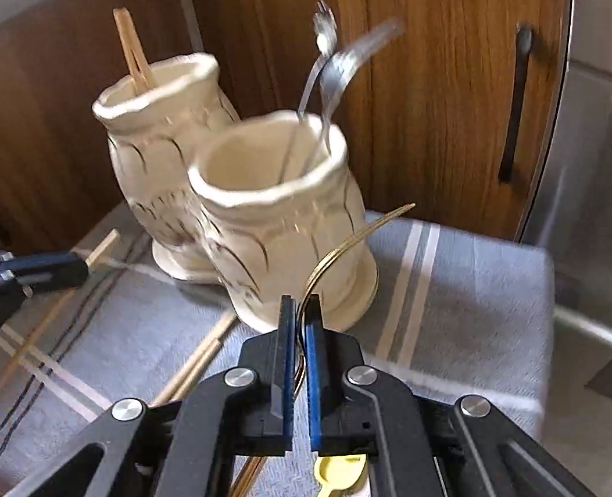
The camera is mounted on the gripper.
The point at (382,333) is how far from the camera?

Approx. 8.8 in

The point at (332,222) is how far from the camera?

Approx. 6.6 in

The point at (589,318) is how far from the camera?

Approx. 11.6 in

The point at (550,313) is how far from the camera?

Approx. 8.2 in

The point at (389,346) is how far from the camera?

Approx. 8.5 in

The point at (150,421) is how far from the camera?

Approx. 2.7 in

